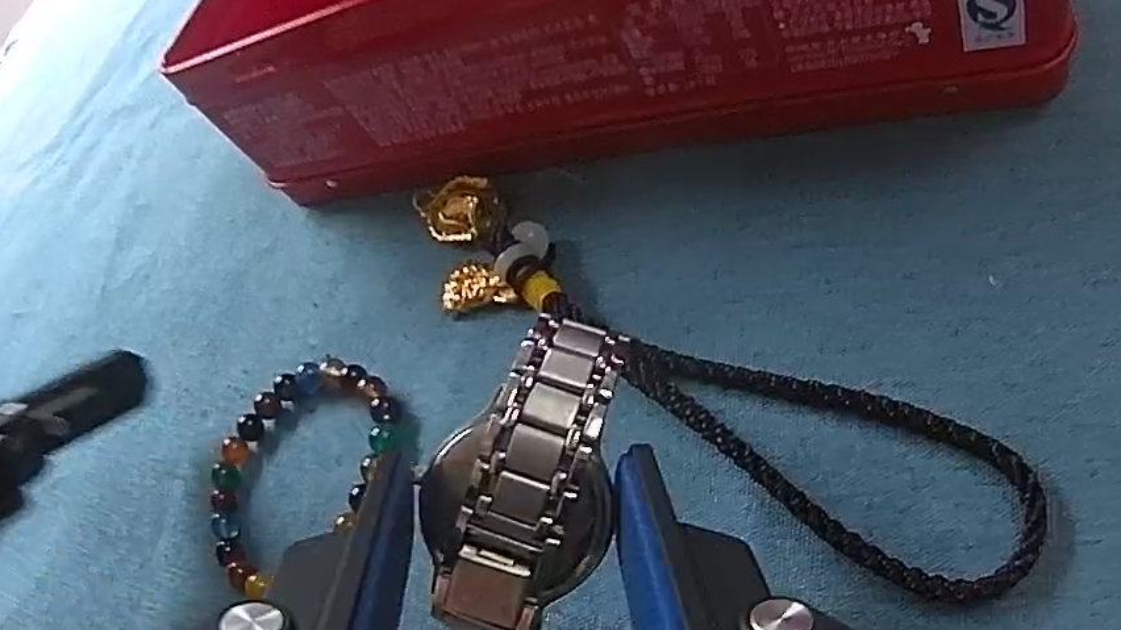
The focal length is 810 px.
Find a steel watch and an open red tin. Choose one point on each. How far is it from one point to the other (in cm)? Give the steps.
Steel watch: pixel (513, 525), depth ≈ 11.7 cm
Open red tin: pixel (646, 63), depth ≈ 18.1 cm
Gap across the image ≈ 9.1 cm
Depth gap = 18.1 - 11.7 = 6.4 cm
Straight-line distance = √(gap across the image² + depth gap²) = √(9.1² + 6.4²) = 11.1 cm
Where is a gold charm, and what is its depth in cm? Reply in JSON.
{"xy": [473, 290], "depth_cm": 20.7}
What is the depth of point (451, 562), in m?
0.117
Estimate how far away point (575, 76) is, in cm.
18.9
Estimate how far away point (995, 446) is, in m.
0.125
